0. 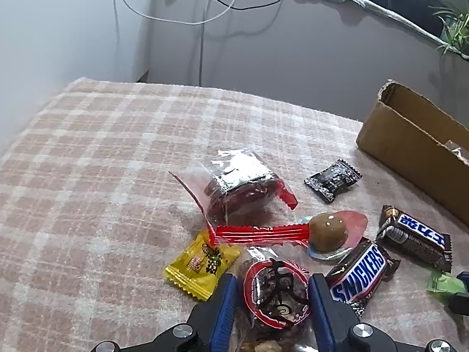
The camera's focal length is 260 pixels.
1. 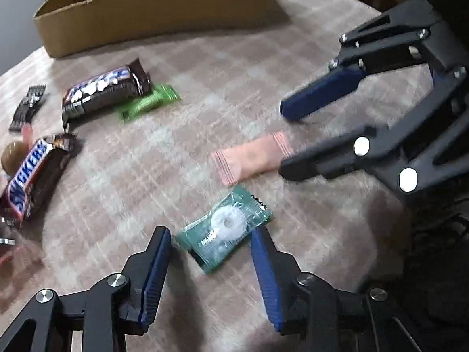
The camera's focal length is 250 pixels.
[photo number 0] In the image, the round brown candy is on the right.
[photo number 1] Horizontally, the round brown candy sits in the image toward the left.
